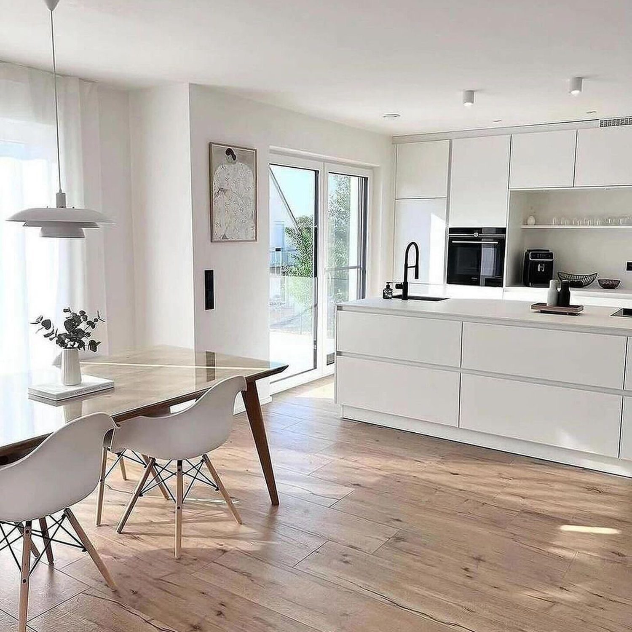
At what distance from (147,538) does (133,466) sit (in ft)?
3.27

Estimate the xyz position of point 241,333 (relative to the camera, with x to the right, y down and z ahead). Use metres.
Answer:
(-0.60, 0.14, 5.12)

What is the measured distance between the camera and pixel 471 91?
4.57 metres

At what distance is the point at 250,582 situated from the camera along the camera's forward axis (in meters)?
2.69

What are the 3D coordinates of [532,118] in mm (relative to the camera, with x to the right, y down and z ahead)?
(1903, -1733, 5641)

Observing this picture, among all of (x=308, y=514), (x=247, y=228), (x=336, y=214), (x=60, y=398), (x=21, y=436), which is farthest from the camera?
(x=336, y=214)

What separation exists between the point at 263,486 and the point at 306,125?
10.8 feet

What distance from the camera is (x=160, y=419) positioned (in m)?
2.77

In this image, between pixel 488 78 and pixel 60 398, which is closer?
pixel 60 398

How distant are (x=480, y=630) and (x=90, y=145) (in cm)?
384

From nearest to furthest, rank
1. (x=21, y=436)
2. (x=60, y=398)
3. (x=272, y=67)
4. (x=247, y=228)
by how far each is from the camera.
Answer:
(x=21, y=436)
(x=60, y=398)
(x=272, y=67)
(x=247, y=228)

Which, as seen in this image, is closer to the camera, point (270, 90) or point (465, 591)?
point (465, 591)

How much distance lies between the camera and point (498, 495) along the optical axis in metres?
3.59

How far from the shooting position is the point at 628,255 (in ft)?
19.8

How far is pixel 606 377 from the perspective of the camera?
382cm

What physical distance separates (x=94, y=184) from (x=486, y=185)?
12.1ft

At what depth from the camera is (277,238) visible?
563cm

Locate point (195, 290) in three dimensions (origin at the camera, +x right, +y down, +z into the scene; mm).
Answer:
(-874, -185, 4668)

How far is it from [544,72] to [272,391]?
10.8ft

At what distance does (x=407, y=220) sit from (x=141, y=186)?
304 centimetres

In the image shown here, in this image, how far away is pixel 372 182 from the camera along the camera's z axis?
6836mm

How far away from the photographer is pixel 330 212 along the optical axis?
6301mm
